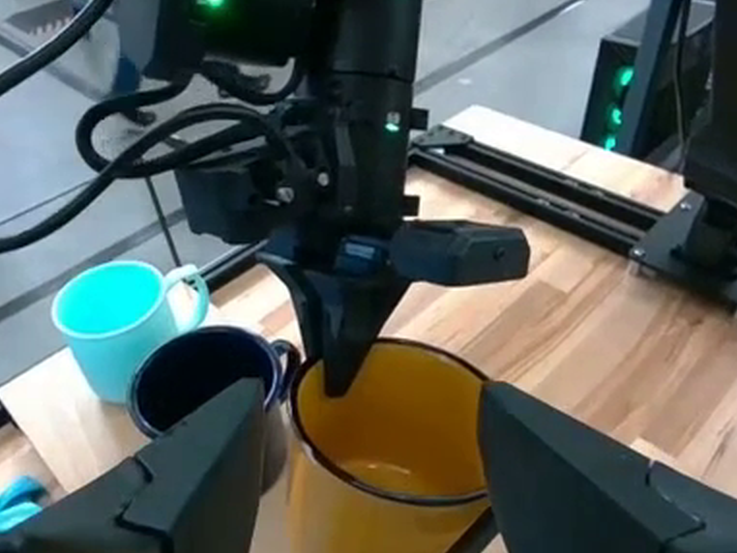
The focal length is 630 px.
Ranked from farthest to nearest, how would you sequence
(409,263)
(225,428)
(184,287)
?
(184,287) → (409,263) → (225,428)

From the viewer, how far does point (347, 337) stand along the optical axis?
0.31 metres

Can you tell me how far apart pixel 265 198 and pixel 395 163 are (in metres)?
0.06

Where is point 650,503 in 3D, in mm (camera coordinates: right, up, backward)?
(29, -23, -65)

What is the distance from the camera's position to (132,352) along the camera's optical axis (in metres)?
0.46

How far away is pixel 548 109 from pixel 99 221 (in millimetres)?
1915

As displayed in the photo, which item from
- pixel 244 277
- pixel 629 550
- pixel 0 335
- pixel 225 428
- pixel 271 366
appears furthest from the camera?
pixel 0 335

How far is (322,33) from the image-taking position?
0.27 m

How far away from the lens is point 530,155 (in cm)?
84.9

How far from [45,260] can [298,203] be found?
2241 mm

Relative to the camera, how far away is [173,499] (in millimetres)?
64

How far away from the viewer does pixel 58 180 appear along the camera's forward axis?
255.5cm

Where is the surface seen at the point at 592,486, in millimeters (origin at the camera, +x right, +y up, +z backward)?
(25, -23, -70)

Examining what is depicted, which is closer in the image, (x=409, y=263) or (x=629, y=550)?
(x=629, y=550)

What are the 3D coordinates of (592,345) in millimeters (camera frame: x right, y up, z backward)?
(206, -64, -590)

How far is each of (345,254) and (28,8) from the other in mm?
4662

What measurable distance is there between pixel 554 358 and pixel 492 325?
0.07m

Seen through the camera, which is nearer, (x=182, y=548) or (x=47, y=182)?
(x=182, y=548)

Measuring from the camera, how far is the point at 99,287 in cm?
50.8

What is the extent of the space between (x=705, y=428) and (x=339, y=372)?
0.35 m

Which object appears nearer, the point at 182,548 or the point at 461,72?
the point at 182,548

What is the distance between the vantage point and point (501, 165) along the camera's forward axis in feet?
2.72

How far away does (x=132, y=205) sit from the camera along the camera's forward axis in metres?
2.45
